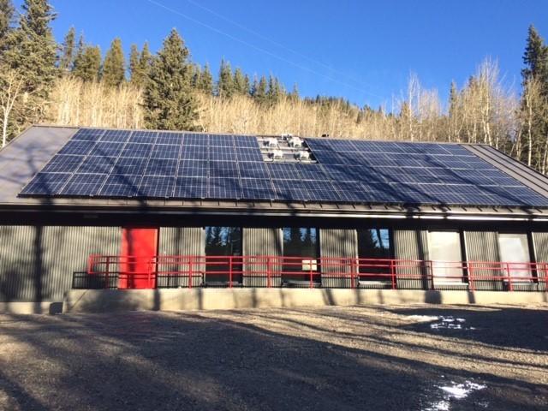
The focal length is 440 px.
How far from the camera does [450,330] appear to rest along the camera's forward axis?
9.16 m

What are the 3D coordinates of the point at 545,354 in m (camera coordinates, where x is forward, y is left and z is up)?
(7.17, -4.42, -2.43)

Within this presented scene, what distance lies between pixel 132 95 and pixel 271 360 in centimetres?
5705

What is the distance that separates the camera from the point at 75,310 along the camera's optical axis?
38.1 feet

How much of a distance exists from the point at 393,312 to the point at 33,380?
330 inches

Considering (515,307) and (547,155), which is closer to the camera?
(515,307)

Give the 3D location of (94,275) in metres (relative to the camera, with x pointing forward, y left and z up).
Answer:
(13.25, 5.38, -2.09)

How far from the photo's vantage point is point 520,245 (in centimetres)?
1576

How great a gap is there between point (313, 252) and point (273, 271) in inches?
62.1

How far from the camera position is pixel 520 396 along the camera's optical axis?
17.2ft

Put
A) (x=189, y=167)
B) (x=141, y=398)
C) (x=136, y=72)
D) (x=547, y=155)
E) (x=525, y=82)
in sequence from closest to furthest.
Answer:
(x=141, y=398) < (x=189, y=167) < (x=547, y=155) < (x=525, y=82) < (x=136, y=72)

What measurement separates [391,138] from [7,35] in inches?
1644

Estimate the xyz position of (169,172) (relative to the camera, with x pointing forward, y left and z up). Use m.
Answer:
(14.79, 3.51, 1.10)

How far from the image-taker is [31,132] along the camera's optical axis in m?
17.5

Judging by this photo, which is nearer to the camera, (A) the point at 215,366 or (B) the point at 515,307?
(A) the point at 215,366

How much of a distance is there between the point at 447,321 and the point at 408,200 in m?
5.02

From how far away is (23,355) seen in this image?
680 cm

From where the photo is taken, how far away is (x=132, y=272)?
12.6 metres

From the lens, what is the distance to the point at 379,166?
678 inches

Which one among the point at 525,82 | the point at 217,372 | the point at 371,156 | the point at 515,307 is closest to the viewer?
the point at 217,372

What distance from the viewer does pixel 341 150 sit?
739 inches

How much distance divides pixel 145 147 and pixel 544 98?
4453cm

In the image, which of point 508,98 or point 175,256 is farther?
point 508,98
